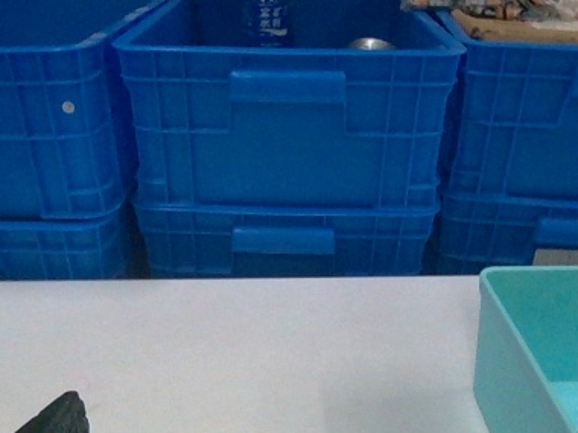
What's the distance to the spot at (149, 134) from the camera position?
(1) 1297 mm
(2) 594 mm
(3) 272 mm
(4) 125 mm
2
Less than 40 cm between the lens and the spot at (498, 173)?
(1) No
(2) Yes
1
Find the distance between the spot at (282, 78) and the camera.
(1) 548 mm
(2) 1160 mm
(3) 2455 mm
1
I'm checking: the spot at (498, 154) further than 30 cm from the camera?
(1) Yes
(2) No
1
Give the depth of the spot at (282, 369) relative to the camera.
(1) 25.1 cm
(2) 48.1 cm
2
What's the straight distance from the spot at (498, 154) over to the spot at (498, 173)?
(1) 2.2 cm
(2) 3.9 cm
1
